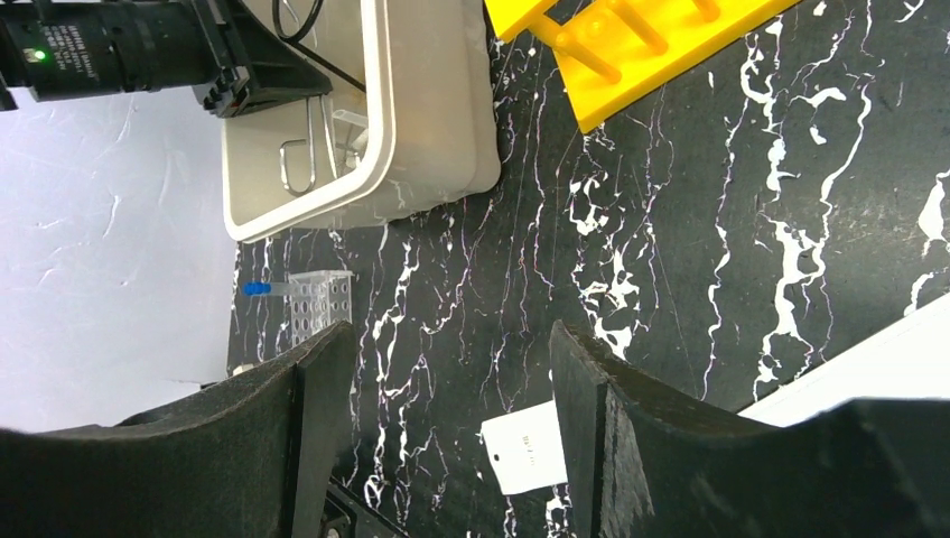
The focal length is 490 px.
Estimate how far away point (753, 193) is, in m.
0.278
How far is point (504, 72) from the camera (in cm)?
39.6
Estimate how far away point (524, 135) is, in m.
0.383
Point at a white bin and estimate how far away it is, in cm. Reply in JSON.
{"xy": [430, 163], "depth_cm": 31.6}
